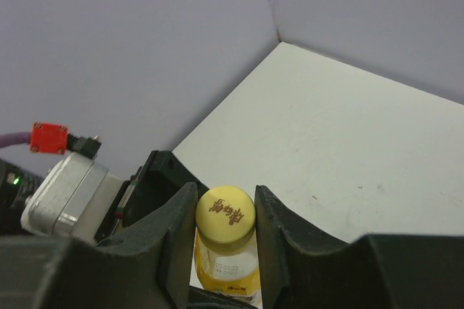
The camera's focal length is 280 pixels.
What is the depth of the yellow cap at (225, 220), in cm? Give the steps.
Actual span ≈ 3.1 cm
Opposite edges: (225, 185), (225, 252)
Span in the image = 252 - 185 = 67 px
Depth = focal length · actual span / span in the image = 280 · 3.1 / 67 = 13.0 cm
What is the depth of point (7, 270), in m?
0.031
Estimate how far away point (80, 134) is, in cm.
60.6
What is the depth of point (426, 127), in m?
0.587
